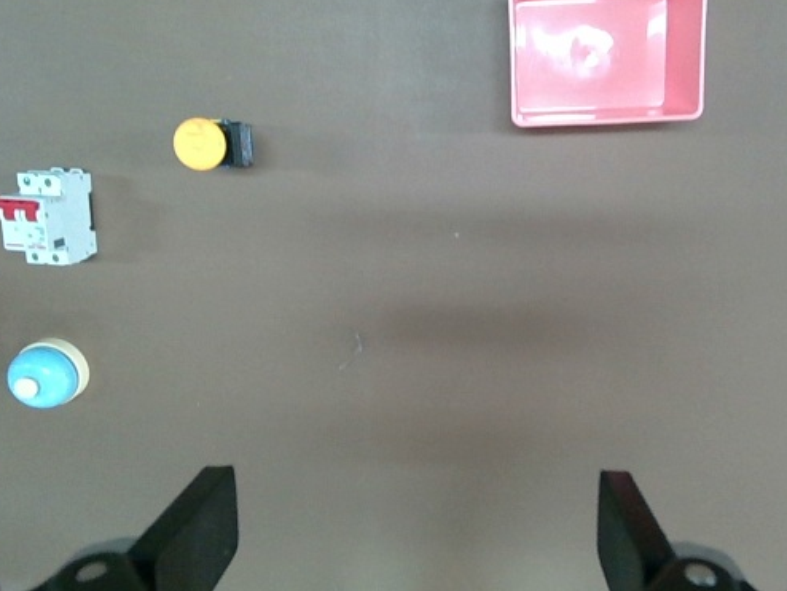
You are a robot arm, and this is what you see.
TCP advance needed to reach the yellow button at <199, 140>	31.7 cm
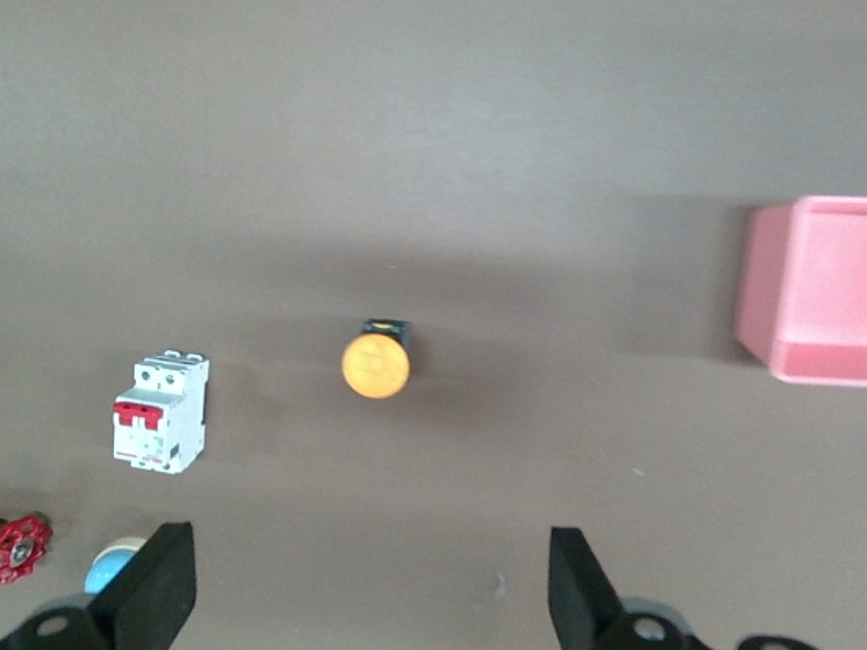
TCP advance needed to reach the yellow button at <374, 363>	20.5 cm
